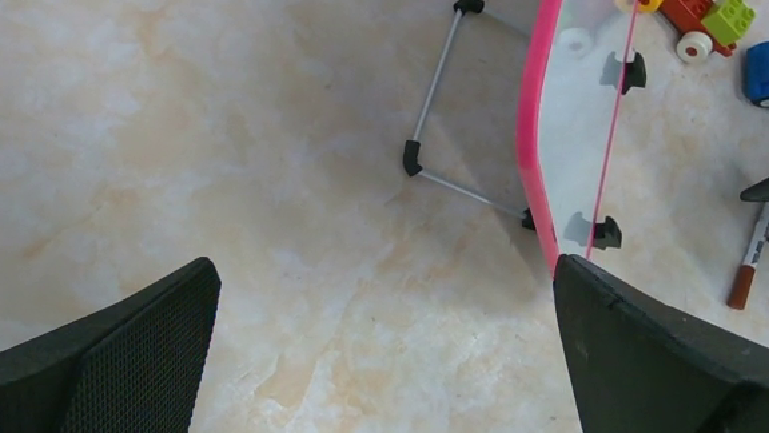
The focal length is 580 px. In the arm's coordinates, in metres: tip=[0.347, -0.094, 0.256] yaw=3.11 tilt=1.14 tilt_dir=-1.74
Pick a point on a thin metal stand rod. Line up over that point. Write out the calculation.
Thin metal stand rod: at (441, 64)
Where the gripper would land: (279, 314)
Gap right in the image ≈ 0.113 m
Gap up in the image ≈ 0.188 m
Image right, in the arm's axes = (cos(yaw), sin(yaw)) = (cos(3.11), sin(3.11)) = (-1.000, 0.032)
Image up, in the arm's axes = (-sin(yaw), cos(yaw)) = (-0.032, -1.000)
Move = gap right * image right + gap up * image up = 0.113 * (-1.000, 0.032) + 0.188 * (-0.032, -1.000) = (-0.119, -0.184) m
Goal = tip + move = (0.347, -0.094) + (-0.119, -0.184) = (0.228, -0.278) m
Distance to move = sqrt((-0.119)^2 + (-0.184)^2) = 0.219 m
Lined up to begin with (within 0.02 m)? 0.219 >= 0.02, so no
